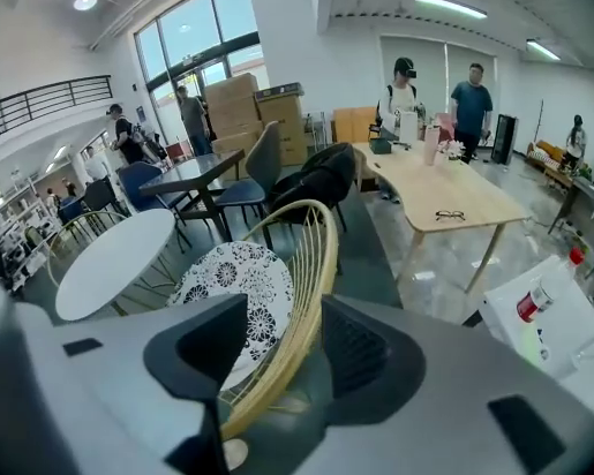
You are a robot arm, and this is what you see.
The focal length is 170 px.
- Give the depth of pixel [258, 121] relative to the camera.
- 2.46 m
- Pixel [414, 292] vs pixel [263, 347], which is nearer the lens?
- Pixel [263, 347]
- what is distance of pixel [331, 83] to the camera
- 2.89 m
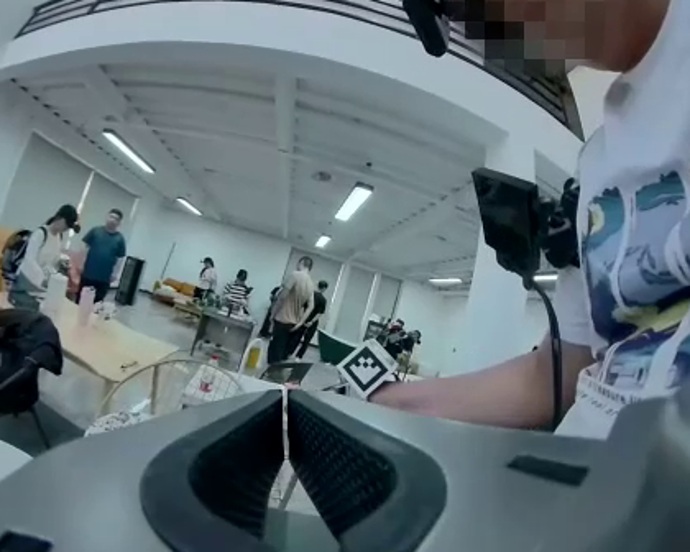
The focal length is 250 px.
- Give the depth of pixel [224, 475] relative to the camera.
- 0.06 m
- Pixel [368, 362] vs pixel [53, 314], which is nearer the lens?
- Pixel [368, 362]
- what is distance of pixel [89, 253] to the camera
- 2.29 m
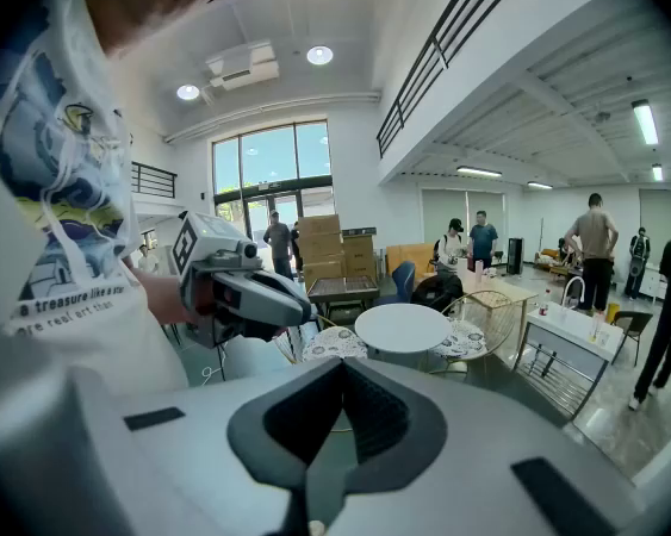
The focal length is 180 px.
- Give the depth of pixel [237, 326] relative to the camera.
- 0.17 m
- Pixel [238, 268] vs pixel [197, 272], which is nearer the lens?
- Pixel [197, 272]
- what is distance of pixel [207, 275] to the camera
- 0.16 m
